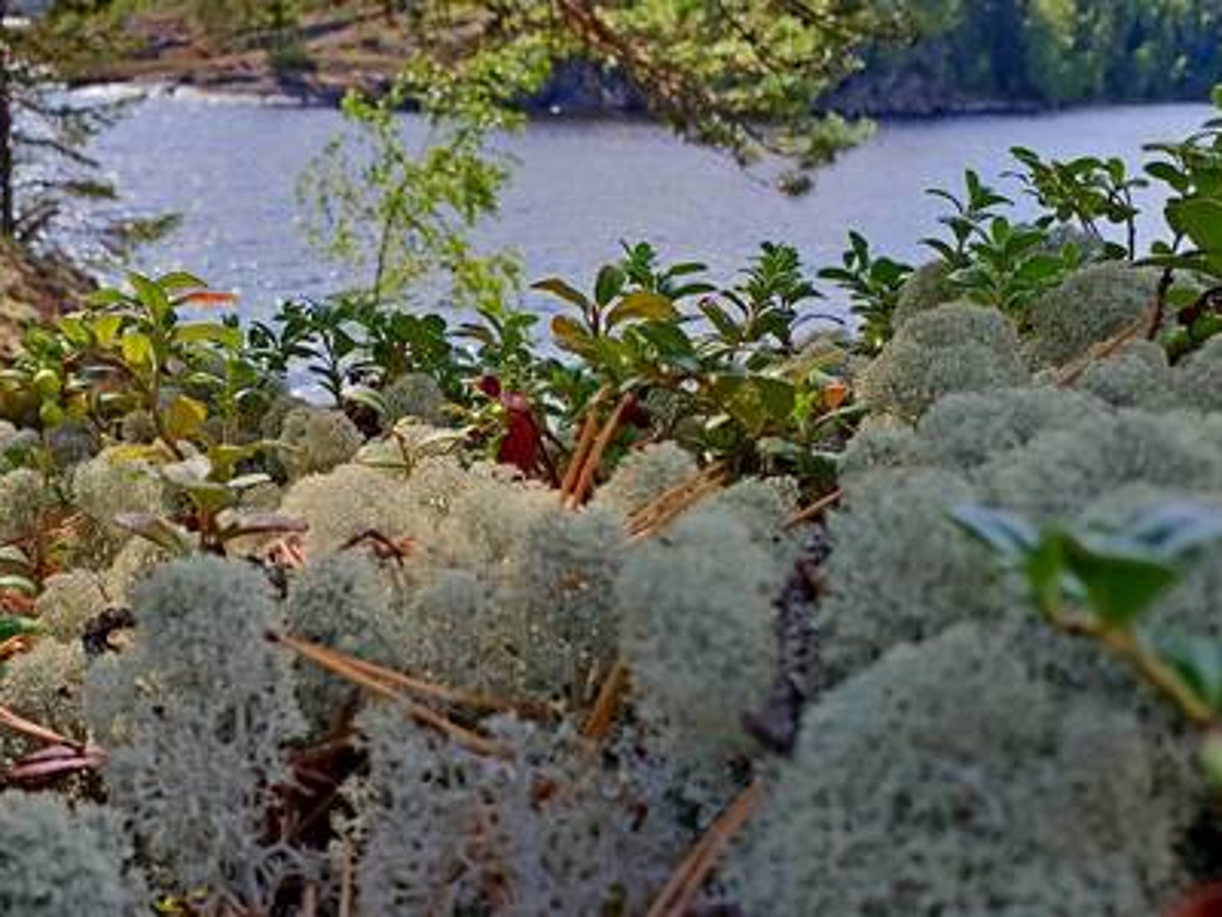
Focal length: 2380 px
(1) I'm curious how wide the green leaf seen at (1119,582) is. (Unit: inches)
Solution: 0.3 inches
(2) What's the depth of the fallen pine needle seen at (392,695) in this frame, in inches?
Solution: 14.8 inches
